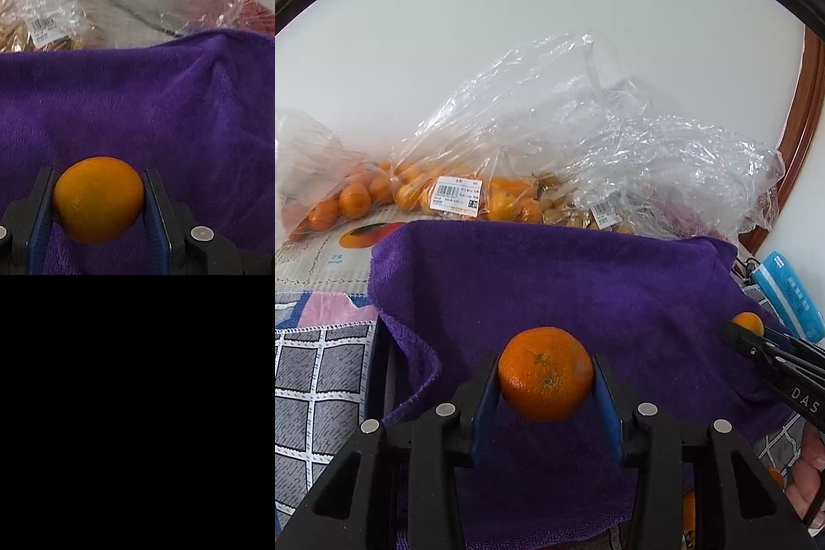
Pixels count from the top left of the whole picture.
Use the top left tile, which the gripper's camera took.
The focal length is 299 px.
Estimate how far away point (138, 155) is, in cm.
18.3
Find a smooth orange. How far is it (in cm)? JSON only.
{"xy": [98, 199], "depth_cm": 9.5}
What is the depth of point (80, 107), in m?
0.22
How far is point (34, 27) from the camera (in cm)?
25.7
